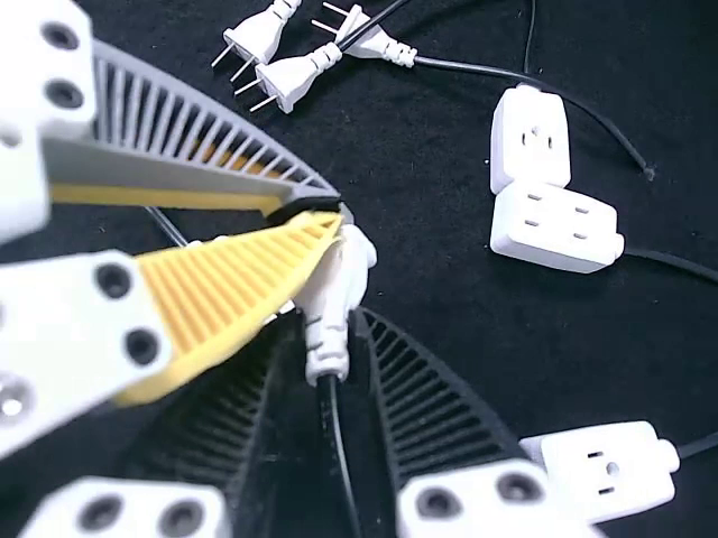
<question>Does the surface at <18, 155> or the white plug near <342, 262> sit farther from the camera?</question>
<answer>the white plug near <342, 262></answer>
